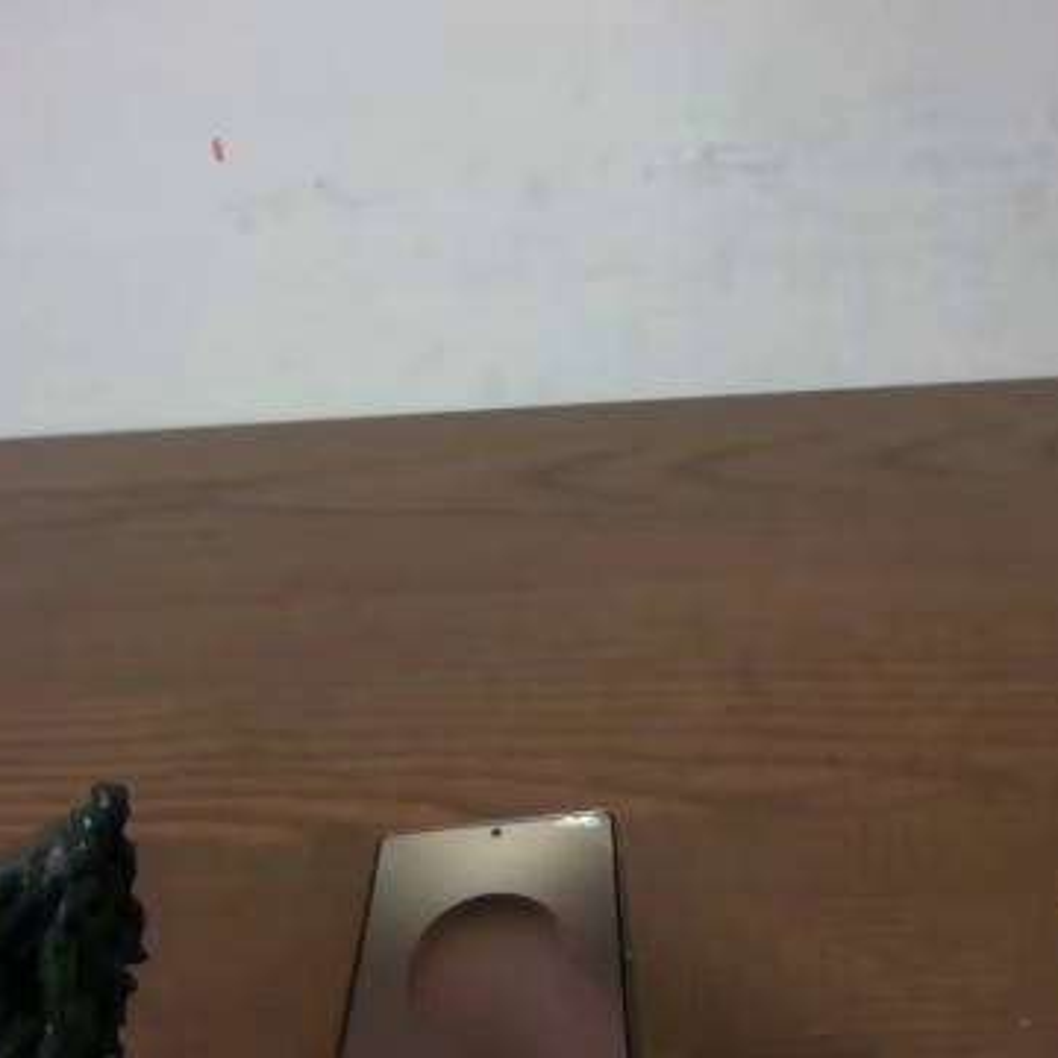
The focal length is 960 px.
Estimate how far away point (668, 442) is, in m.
0.56
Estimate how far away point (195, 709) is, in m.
0.37
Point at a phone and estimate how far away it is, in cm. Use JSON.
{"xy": [492, 980], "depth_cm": 27.1}
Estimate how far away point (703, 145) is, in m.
0.54
